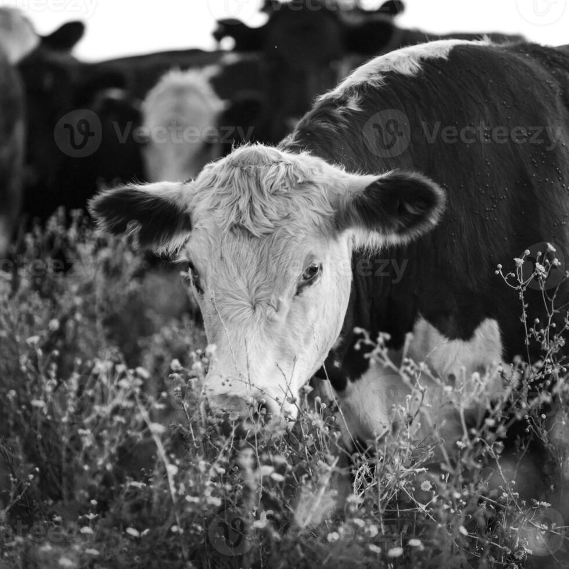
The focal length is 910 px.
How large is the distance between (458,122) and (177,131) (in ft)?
25.9

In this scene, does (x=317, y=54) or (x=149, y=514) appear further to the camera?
(x=317, y=54)

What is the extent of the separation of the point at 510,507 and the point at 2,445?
7.31 ft

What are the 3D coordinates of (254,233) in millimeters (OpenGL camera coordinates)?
(-122, 203, -3646)

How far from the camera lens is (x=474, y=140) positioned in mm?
4281

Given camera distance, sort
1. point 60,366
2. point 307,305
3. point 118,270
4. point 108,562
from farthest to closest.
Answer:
point 118,270 → point 60,366 → point 307,305 → point 108,562

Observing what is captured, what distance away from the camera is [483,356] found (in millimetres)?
4215

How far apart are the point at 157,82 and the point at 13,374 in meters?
9.45

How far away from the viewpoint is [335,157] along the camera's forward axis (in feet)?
13.9

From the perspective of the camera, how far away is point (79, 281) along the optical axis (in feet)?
23.0

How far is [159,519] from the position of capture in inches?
121

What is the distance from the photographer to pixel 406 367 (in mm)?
3469

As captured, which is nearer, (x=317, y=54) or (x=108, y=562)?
(x=108, y=562)

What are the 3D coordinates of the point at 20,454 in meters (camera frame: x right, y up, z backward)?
(-1.20, -0.77, -4.15)

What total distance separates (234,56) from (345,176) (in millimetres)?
11146

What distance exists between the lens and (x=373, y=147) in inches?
172

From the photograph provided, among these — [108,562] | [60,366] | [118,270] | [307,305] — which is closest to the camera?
[108,562]

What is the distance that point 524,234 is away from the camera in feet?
13.8

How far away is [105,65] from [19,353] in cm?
900

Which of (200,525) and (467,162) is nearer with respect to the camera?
(200,525)

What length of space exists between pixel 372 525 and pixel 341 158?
1850mm

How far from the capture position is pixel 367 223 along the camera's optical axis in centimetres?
383

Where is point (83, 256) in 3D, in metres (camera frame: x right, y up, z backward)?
(-1.45, 0.20, -6.60)
